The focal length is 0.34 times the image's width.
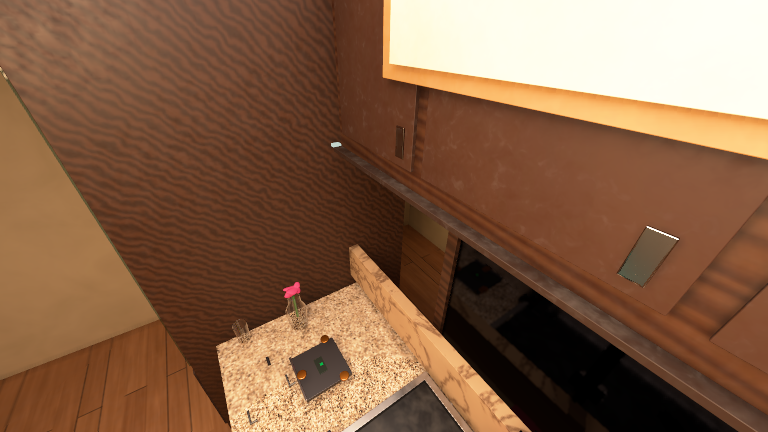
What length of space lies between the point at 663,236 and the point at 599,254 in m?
0.098

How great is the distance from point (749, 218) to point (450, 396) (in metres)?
1.174

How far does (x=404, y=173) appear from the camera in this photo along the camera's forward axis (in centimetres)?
95.3

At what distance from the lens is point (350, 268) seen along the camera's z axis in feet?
6.017

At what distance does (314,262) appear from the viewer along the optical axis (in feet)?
5.386

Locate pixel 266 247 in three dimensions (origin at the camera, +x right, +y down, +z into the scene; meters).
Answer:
(-0.590, 0.158, 1.419)

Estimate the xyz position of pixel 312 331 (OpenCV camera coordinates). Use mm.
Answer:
(-384, 620, 1517)

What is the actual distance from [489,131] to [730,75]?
34.4 centimetres

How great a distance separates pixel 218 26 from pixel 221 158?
17.74 inches

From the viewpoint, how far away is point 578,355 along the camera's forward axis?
0.808 meters

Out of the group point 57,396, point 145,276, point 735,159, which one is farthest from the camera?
point 57,396

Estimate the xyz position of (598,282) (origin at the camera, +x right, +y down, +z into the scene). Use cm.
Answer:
(40.3, 12.5, 53.1)

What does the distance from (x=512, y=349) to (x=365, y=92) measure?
41.47 inches

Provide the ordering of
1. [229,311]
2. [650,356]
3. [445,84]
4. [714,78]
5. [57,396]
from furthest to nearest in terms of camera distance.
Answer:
1. [57,396]
2. [229,311]
3. [445,84]
4. [650,356]
5. [714,78]

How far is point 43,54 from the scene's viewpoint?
0.764 meters

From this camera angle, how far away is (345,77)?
3.500 ft

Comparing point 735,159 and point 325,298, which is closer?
point 735,159

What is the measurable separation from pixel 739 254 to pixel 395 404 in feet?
3.987

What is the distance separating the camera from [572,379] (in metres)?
0.848

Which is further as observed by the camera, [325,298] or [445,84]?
[325,298]

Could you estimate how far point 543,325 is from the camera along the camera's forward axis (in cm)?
87.8

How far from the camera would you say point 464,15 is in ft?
1.787

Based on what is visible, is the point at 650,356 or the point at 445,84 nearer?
the point at 650,356
